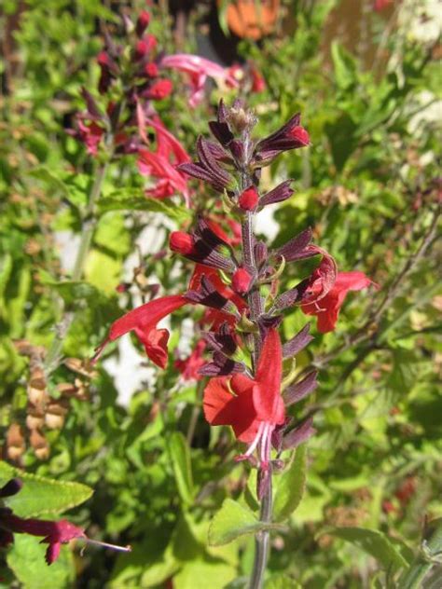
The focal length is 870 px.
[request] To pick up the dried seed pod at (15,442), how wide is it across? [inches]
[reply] roughly 0.2 in
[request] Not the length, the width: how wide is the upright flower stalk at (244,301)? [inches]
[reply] Maybe 2.5 in.
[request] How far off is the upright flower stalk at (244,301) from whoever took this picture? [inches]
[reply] I'd estimate 8.6 in.
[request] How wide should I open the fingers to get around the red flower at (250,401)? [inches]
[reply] 0.8 in
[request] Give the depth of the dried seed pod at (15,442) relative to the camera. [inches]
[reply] It's 10.6 in away.
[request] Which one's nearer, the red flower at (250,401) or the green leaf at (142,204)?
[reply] It looks like the red flower is nearer.
